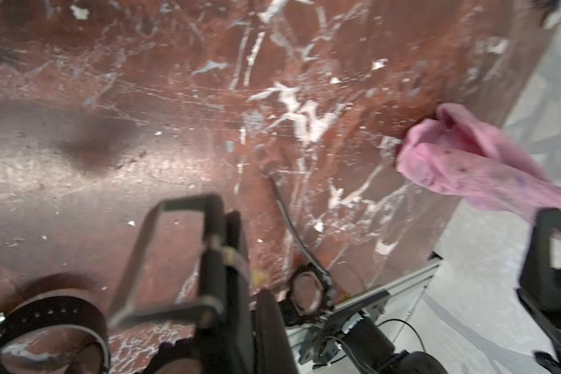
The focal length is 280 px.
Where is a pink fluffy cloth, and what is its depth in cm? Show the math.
Location: (458, 156)
Edge pixels: (484, 209), (513, 141)
Size in pixels = √((513 - 484)² + (209 - 141)²) = 74 px
Actual size ≈ 7.1 cm
Depth = focal length × actual size / size in pixels = 280 × 7.1 / 74 = 26.9 cm
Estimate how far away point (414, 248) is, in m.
0.496
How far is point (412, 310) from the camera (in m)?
0.668
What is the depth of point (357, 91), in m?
0.239
